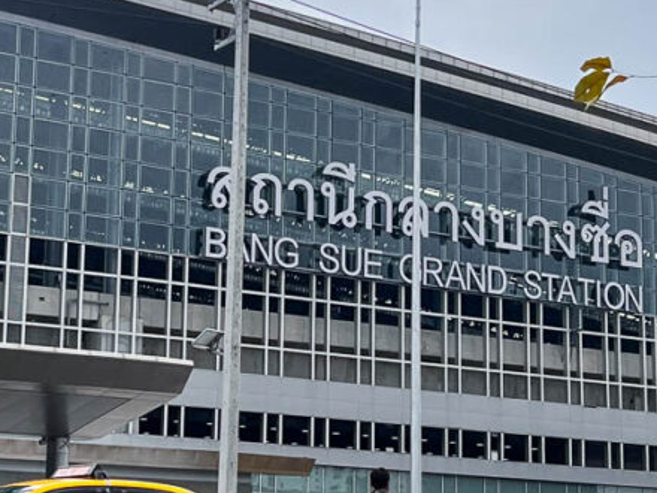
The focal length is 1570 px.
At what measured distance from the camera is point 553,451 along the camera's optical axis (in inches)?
2241

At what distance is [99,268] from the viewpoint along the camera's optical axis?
4793 cm

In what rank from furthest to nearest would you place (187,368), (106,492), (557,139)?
(557,139)
(187,368)
(106,492)

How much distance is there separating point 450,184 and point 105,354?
26.6 metres

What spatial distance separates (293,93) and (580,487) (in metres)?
17.8

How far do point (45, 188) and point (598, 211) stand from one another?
21.3 meters

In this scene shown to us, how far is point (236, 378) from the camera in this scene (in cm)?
2654

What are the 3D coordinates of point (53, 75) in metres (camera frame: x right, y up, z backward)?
(-8.35, 5.19, -47.17)

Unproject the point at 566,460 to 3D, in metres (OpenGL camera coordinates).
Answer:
(8.55, -7.71, -56.89)

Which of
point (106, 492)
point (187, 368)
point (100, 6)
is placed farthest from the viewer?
point (100, 6)

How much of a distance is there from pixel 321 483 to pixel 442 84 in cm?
1375

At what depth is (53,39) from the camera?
155ft

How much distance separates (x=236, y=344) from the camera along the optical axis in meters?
26.6

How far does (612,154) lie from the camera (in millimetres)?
57837

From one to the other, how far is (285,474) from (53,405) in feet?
56.7

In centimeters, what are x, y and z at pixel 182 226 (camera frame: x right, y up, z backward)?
(-460, 64, -4939)

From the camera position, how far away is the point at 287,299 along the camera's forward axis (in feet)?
169

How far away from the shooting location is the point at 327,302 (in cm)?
5244

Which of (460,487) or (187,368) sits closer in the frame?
(187,368)

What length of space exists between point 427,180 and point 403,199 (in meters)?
1.34

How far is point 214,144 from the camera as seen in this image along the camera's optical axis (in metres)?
50.3

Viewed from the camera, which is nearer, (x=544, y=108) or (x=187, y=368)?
(x=187, y=368)

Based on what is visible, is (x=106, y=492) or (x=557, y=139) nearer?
(x=106, y=492)
